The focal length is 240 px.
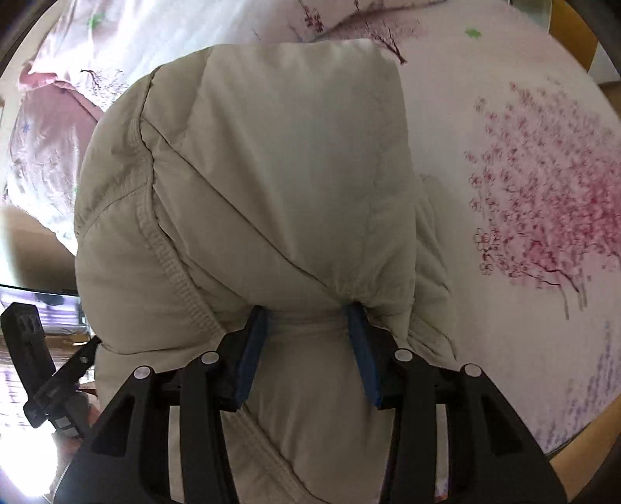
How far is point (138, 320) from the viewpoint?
0.330 feet

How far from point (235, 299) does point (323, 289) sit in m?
0.042

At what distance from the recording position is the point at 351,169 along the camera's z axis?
0.280 feet

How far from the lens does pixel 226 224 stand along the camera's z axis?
0.097m

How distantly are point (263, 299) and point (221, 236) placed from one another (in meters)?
0.034

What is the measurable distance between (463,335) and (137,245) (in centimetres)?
20.7

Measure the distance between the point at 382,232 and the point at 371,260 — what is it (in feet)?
0.041

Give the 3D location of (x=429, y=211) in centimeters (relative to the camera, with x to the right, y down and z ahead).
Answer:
(8.5, -3.2, 15.3)

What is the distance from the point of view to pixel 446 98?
5.80 inches

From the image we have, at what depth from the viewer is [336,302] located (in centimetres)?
10.7

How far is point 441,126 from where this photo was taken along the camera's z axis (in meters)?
0.151

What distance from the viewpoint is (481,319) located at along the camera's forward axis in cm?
12.7

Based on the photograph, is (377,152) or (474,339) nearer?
(377,152)

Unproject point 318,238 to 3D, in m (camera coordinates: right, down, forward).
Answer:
(0.003, -0.007, 0.095)

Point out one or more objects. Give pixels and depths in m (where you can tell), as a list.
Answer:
- jacket [272,175]: 0.089 m
- pillow [51,128]

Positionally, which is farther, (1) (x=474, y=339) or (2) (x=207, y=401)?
(1) (x=474, y=339)

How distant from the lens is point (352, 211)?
9.1cm

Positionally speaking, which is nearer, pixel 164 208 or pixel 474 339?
pixel 164 208
